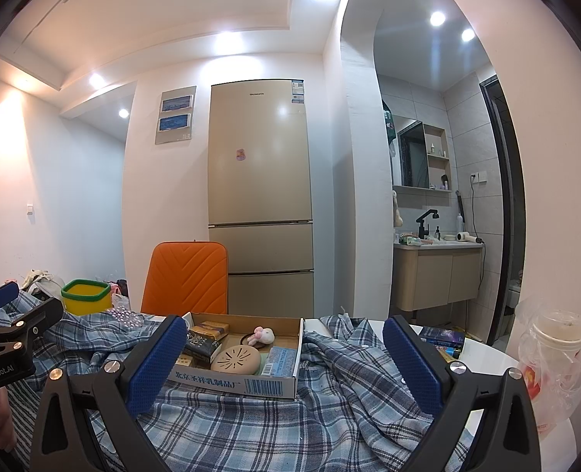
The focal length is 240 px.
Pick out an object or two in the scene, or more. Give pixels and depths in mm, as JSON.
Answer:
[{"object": "cardboard box", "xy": [247, 386], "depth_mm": 256}]

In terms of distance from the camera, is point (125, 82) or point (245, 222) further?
point (125, 82)

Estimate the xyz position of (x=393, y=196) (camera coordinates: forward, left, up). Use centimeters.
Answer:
(125.8, -58.7, 22.8)

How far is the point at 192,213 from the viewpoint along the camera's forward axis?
1596mm

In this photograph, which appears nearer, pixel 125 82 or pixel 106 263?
pixel 125 82

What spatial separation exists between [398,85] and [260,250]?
6.215ft

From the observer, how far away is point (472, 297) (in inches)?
52.51

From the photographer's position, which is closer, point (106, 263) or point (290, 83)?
point (290, 83)

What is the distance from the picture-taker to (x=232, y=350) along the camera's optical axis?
1.117ft

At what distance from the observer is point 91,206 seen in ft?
7.52

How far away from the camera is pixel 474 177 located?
58.53 inches

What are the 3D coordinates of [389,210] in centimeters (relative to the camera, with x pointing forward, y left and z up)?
(125.0, -55.5, 14.8)

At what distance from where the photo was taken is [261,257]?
114.2cm

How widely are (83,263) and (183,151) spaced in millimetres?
2145

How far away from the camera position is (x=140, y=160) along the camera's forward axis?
154.5cm

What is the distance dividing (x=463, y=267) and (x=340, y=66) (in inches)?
61.42

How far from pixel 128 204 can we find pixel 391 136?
1.96 metres

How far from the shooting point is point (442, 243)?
1.35m
